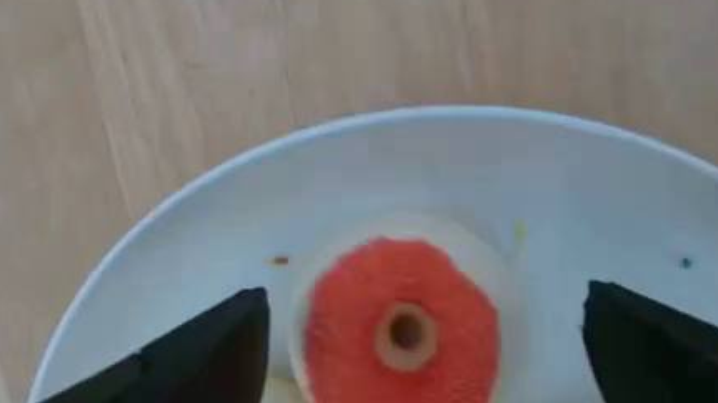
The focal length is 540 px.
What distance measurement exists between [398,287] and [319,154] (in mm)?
32

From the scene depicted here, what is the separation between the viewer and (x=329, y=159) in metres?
0.11

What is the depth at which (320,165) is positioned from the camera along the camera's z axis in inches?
4.47

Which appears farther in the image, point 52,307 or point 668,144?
point 52,307

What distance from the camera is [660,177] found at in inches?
3.97

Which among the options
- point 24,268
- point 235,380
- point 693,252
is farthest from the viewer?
point 24,268

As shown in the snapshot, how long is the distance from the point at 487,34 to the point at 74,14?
0.324ft

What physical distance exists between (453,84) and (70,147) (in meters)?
0.10

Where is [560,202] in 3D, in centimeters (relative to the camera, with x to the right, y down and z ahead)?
(4.1, 0.0, 10.9)

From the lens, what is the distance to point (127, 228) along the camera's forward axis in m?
0.14

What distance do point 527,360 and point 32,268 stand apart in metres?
0.13

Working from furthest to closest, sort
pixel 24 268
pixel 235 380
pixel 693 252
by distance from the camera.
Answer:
pixel 24 268 > pixel 693 252 > pixel 235 380

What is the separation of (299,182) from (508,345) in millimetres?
58

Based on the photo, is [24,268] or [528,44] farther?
[24,268]

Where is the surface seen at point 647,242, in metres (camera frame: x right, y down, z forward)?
(0.059, 0.008, 0.109)

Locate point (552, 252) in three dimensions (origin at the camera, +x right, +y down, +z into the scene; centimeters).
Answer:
(4.1, 1.1, 11.4)

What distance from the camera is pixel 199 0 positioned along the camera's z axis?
127 mm

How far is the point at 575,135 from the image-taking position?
102 mm

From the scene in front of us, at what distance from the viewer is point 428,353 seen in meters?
0.11

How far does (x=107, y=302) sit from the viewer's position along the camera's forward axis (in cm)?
12.3

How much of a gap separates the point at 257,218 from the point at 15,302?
0.08 m

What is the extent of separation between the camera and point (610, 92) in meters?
0.12
